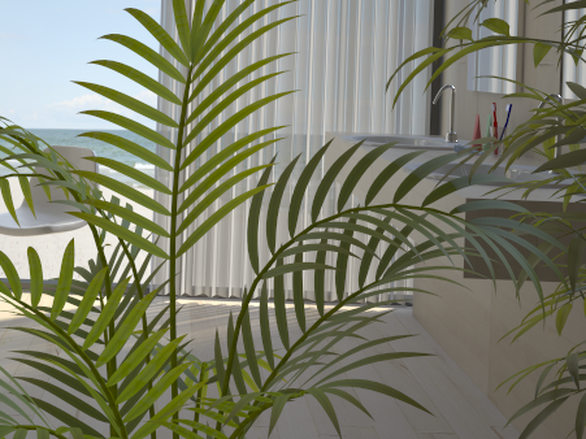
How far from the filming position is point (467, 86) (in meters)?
4.75

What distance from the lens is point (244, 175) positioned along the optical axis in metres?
1.39

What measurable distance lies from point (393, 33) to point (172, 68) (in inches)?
155

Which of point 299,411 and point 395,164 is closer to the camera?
point 395,164

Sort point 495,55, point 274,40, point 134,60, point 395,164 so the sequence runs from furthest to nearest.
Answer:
point 134,60 > point 274,40 > point 495,55 > point 395,164

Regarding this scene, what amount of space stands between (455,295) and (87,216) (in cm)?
318

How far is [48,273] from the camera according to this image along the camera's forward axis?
15408 mm

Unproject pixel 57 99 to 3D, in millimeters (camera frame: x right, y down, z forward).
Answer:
(-3126, -1575, 15108)

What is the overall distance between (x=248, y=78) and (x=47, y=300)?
1.29 meters

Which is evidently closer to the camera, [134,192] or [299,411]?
[134,192]

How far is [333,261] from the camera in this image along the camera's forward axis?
16.9 ft

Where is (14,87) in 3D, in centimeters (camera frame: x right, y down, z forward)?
(-369, -172, 1497)

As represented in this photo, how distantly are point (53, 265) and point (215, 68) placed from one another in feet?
47.5

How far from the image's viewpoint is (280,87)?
5.06 metres

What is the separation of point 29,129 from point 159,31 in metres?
14.3

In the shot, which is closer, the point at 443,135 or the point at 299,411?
the point at 299,411

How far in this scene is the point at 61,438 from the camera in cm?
133

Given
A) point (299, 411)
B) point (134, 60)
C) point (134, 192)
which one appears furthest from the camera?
point (134, 60)

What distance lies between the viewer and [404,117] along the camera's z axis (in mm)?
5109

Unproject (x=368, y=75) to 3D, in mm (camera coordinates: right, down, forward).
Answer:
(329, -624, 5041)

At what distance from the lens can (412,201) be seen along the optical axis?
3.18 m

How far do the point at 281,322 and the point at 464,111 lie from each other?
3410mm

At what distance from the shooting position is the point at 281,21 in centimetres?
127
